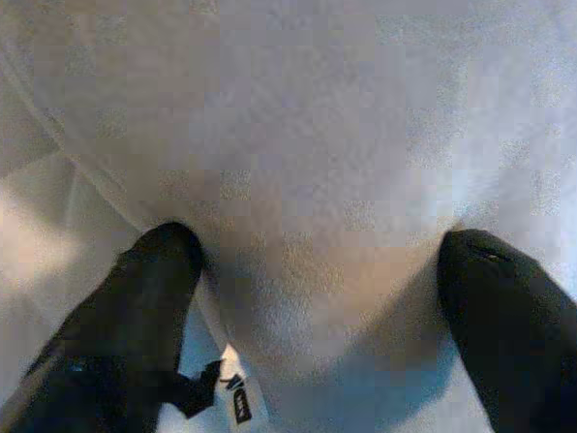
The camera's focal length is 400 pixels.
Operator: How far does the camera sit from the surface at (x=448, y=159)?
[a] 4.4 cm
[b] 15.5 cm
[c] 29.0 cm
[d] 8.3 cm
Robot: d
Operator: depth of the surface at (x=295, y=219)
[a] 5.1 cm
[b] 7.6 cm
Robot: b
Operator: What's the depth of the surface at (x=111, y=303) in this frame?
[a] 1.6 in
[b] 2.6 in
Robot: b
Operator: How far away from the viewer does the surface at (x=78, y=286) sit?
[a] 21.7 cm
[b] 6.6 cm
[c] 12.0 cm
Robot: c
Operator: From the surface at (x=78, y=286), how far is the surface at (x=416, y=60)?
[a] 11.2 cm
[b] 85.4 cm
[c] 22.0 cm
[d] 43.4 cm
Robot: a
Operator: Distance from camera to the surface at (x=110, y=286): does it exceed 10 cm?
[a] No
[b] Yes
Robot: a
